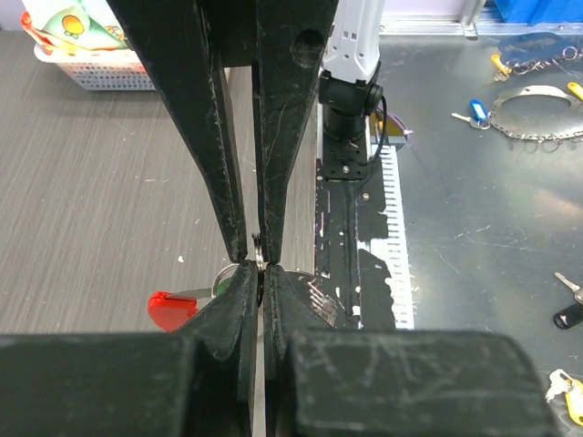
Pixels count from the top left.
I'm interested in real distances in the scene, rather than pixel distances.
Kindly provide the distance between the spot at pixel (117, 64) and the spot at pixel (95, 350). about 71.6cm
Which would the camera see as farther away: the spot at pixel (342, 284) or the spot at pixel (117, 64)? the spot at pixel (117, 64)
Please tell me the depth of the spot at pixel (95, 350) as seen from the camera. about 3.3cm
